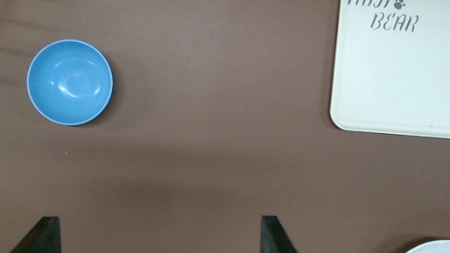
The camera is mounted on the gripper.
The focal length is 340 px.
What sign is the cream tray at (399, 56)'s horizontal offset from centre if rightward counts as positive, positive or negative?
positive
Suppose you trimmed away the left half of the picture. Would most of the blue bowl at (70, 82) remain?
no
